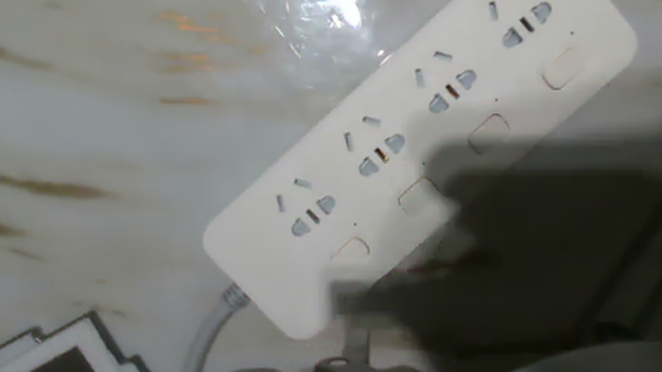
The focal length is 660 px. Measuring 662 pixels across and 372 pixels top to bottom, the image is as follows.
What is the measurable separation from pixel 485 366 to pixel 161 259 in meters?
0.175

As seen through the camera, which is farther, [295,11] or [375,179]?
[295,11]

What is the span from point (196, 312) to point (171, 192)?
6.3cm

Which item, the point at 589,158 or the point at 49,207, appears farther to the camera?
the point at 49,207

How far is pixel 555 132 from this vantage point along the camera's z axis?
321mm

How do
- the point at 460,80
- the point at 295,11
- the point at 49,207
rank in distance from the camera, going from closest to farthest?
1. the point at 460,80
2. the point at 295,11
3. the point at 49,207

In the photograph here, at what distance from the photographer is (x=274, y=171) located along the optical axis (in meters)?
0.304

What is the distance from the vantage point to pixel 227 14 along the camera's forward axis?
0.323m

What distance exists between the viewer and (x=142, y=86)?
330mm

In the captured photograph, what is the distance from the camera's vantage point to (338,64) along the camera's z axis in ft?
1.060

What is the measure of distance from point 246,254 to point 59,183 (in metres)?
0.105

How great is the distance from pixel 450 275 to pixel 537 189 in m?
0.061

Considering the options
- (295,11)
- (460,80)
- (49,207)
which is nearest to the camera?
(460,80)

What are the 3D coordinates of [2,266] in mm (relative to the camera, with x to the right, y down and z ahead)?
(-166, 41, 348)

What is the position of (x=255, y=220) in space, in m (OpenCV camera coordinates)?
(-0.034, 0.016, 0.307)

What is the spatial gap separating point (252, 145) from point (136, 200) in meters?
0.065

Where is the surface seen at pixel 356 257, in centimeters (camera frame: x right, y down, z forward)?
(1.2, 3.3, 30.8)

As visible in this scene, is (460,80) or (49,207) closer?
(460,80)

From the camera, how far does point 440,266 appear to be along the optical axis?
334mm

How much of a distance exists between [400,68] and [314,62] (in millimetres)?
50

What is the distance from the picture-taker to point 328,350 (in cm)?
34.5

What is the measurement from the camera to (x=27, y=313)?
351 mm

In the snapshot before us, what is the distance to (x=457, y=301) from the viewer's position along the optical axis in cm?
33.7
